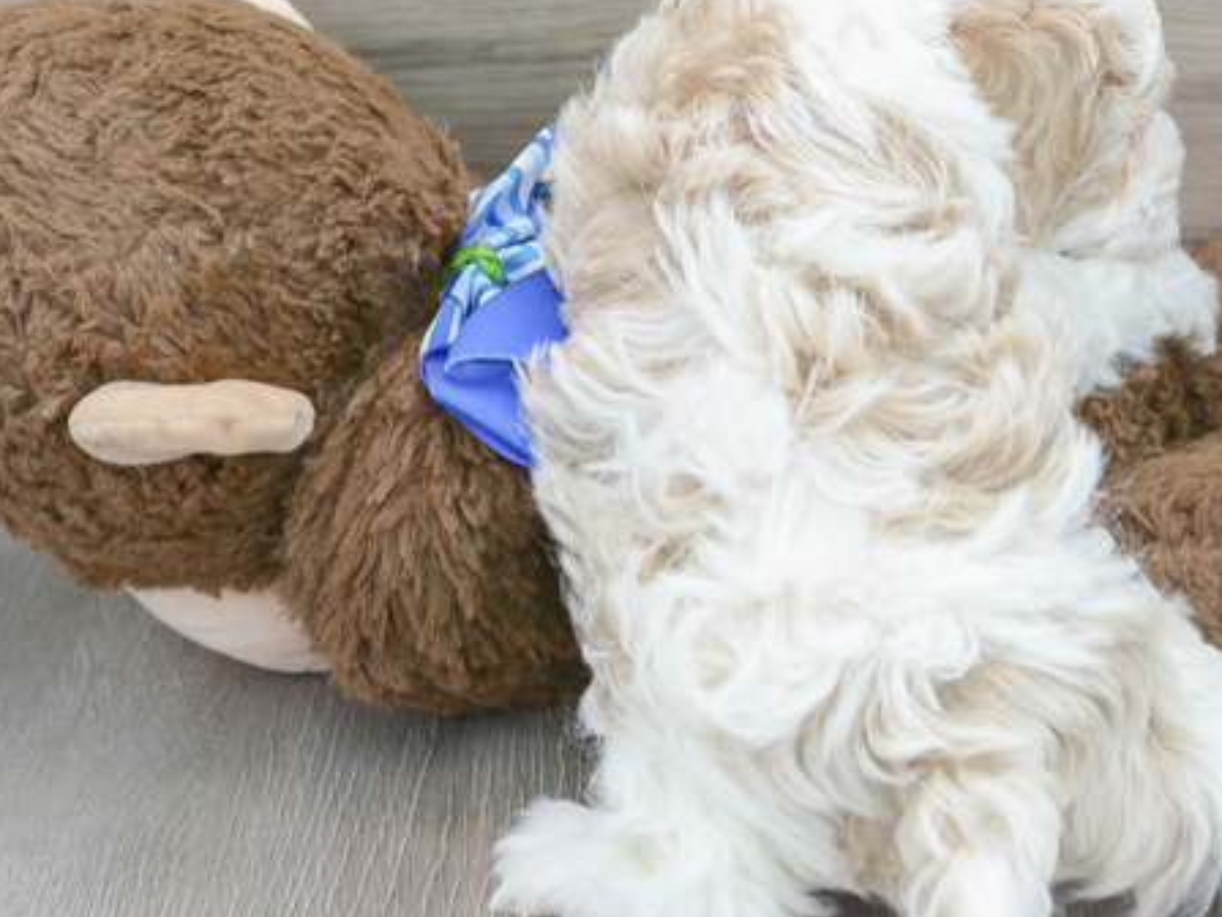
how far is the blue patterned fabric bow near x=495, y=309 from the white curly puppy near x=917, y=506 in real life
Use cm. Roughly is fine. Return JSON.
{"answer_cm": 13}
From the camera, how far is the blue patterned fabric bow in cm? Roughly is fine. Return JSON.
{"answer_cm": 59}
